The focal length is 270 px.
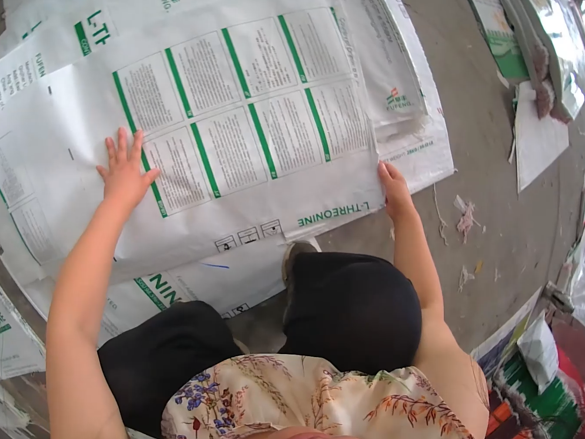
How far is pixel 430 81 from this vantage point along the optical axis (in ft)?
1.925

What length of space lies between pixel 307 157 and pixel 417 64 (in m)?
0.415

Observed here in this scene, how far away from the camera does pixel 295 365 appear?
0.839 ft

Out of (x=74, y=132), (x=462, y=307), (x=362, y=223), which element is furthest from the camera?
(x=462, y=307)

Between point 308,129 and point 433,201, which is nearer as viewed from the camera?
point 308,129

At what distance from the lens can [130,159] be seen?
0.442 m

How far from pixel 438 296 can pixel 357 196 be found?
0.941ft

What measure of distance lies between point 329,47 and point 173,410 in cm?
65.7

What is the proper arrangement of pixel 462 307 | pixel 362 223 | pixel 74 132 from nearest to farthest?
1. pixel 74 132
2. pixel 362 223
3. pixel 462 307

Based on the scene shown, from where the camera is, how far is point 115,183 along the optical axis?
40.2cm

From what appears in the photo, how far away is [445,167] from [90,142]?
900mm

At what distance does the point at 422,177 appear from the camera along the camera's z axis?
2.222ft

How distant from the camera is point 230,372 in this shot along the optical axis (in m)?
0.258

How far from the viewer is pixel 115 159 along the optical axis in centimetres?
43.4

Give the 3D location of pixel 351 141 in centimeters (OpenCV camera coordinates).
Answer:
(13.1, -16.7, 55.9)

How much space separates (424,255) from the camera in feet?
1.487

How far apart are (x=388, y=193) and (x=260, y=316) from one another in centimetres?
45.0

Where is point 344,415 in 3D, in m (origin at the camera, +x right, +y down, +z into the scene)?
(0.052, 0.165, 0.183)

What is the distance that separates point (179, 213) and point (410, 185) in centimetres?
58.6

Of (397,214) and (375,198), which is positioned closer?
(397,214)

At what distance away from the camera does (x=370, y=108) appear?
21.28 inches

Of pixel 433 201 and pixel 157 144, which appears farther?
pixel 433 201

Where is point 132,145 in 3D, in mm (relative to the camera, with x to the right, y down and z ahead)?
(-316, -151, 453)
